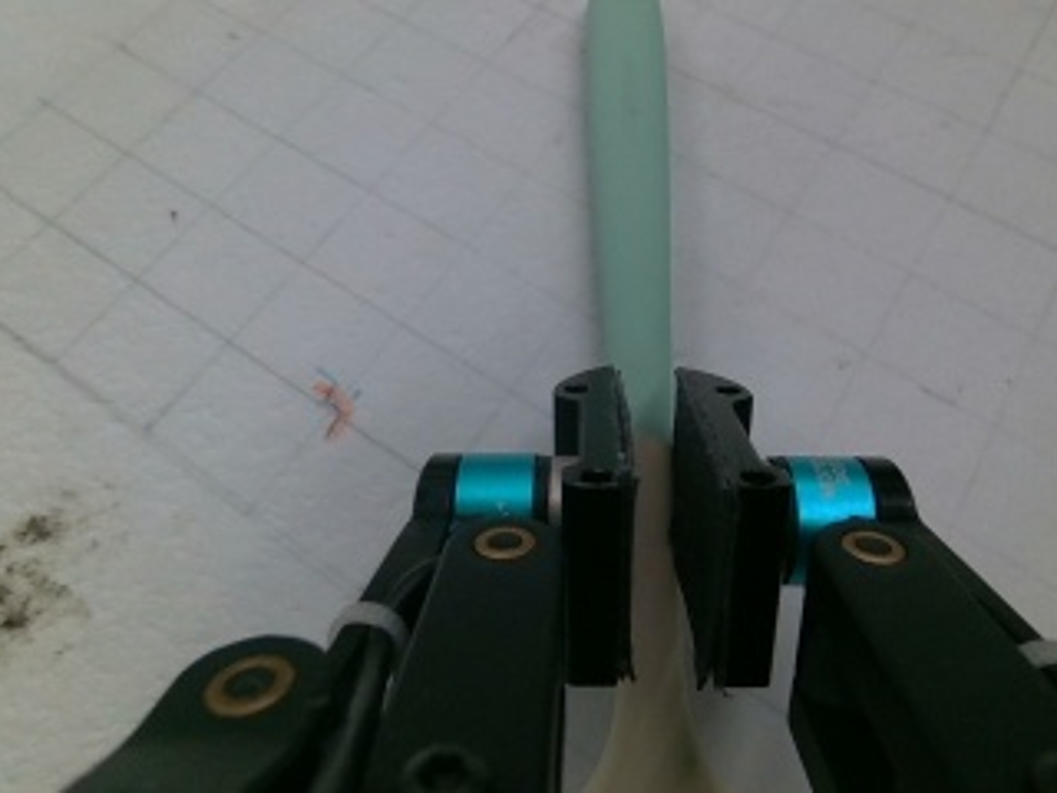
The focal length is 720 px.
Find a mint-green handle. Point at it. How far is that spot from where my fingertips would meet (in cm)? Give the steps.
Where the fingertips would meet: pixel (643, 435), depth ≈ 11.2 cm
Mint-green handle: pixel (629, 140), depth ≈ 13.9 cm
Forward = object depth − fingertip depth = 13.9 − 11.2 = 2.7 cm
Right of the fingertips ≈ 0.0 cm
Down from the fingertips ≈ -5.6 cm
Total distance = √(forward² + right² + down²) = √(2.7² + 0.0² + (-5.6)²) = 6.2 cm
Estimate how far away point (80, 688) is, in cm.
10.4
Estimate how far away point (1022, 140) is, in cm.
14.2
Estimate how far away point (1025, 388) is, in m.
0.121
